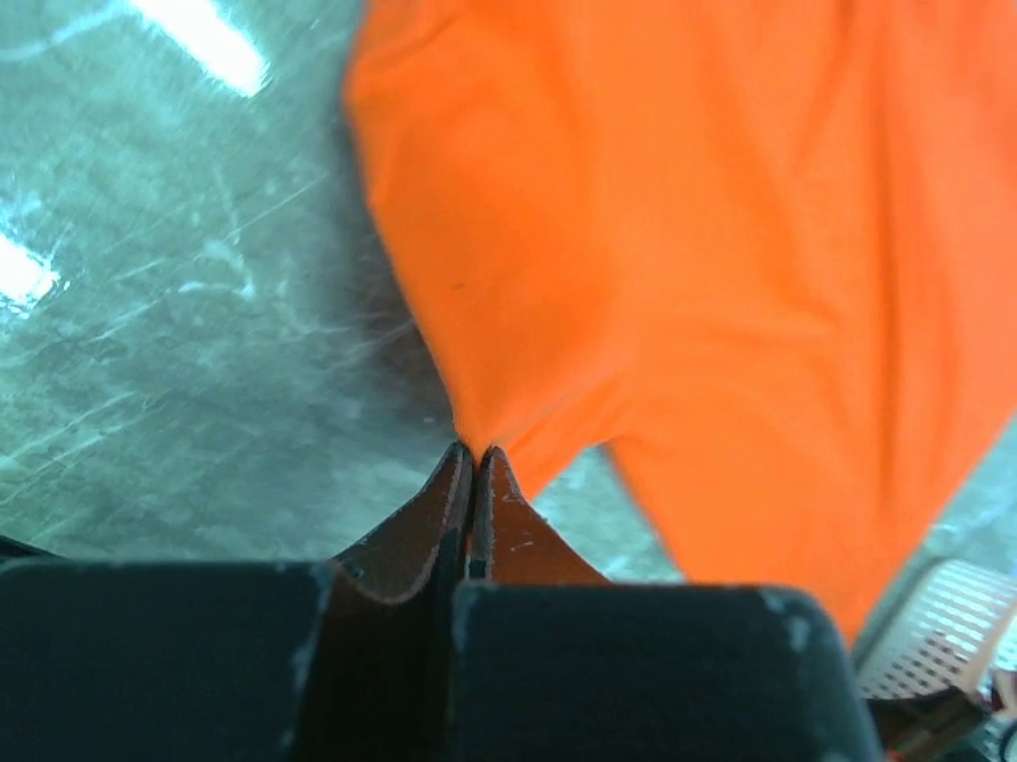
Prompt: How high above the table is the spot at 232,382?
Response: approx. 0.0 in

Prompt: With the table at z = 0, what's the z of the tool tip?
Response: approx. 4.8 in

